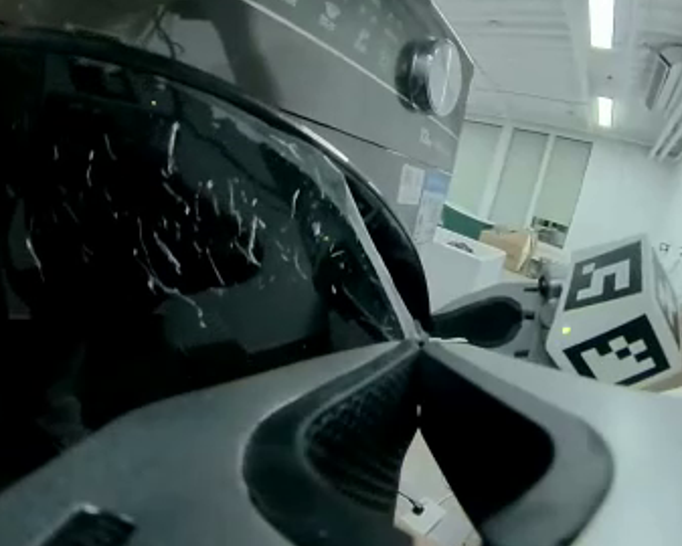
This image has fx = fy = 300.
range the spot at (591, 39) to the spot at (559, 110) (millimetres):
2475
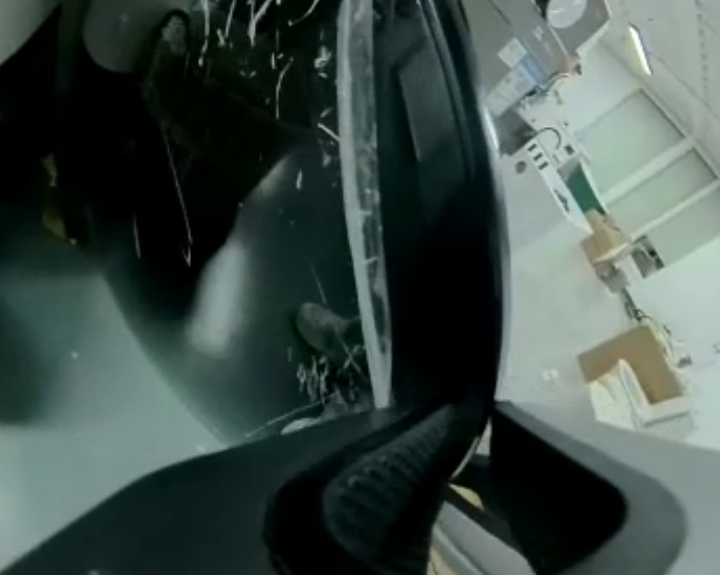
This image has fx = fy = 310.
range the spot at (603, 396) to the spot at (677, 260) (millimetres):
4134
